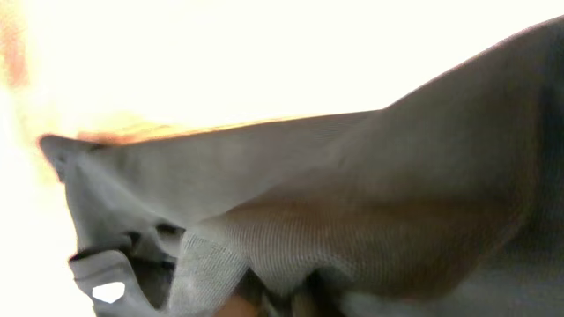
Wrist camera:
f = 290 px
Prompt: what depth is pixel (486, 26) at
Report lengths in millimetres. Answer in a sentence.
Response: Pixel (486, 26) lies at roughly 112 mm from the camera.

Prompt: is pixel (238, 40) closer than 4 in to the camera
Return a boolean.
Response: False

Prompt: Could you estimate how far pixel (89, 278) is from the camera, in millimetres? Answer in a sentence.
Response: Pixel (89, 278) has a depth from the camera of 207 mm.

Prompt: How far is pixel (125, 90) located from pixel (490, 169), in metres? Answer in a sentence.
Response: Taking depth into account, pixel (125, 90) and pixel (490, 169) are 0.255 m apart.

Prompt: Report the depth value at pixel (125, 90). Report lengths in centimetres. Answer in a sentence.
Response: The distance from the camera to pixel (125, 90) is 24.0 cm.

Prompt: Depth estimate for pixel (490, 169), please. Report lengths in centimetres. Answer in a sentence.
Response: The z-distance from the camera to pixel (490, 169) is 9.7 cm.

